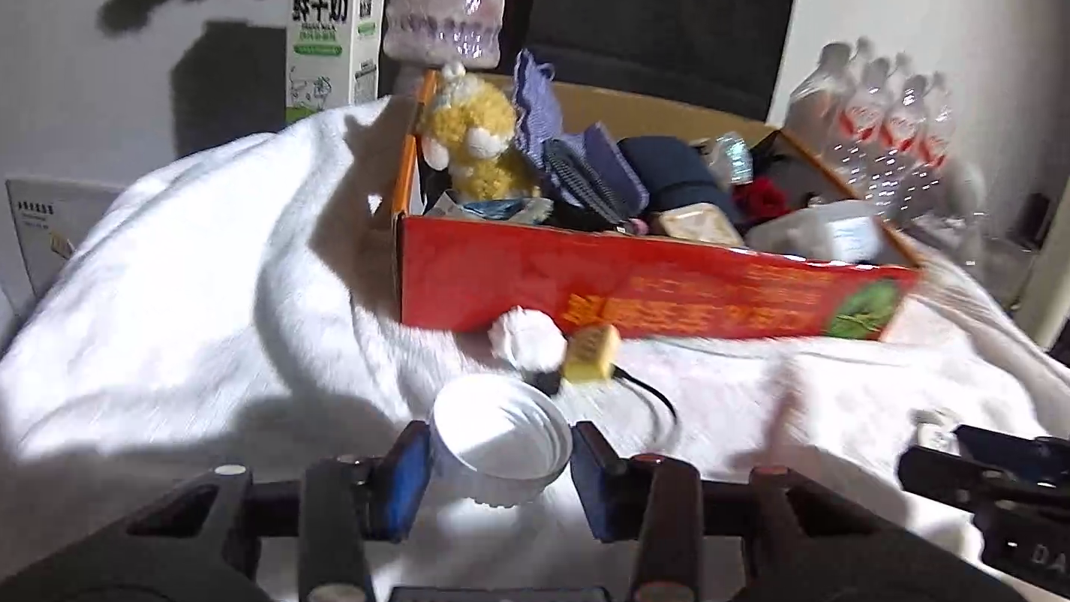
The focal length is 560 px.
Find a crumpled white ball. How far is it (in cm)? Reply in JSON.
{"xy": [528, 335], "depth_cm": 26.8}
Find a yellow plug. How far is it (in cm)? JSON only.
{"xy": [592, 350], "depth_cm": 27.1}
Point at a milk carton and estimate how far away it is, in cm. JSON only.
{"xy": [333, 20], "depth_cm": 43.5}
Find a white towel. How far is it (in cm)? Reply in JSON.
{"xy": [209, 320], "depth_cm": 26.0}
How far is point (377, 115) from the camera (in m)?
0.39
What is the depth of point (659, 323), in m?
0.29
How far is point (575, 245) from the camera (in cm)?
25.4
